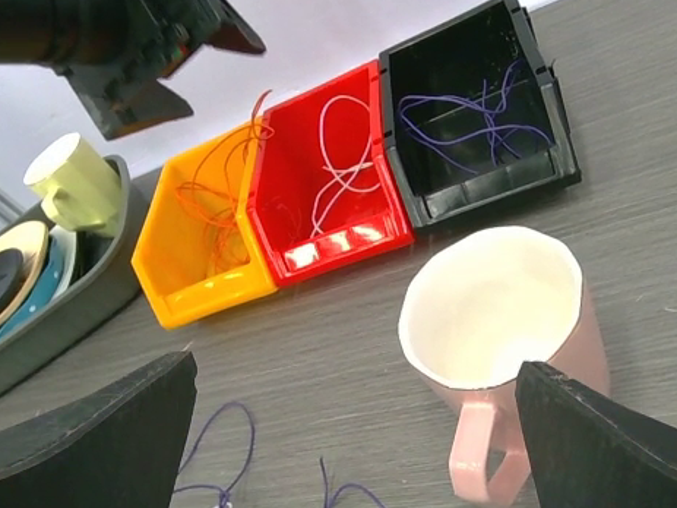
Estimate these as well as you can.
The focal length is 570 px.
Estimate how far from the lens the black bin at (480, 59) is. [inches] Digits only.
19.1
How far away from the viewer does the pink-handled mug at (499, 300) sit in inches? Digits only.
11.2
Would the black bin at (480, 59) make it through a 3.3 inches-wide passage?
Nope
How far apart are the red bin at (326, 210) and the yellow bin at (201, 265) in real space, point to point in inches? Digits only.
5.2
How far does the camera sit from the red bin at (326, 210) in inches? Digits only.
20.7
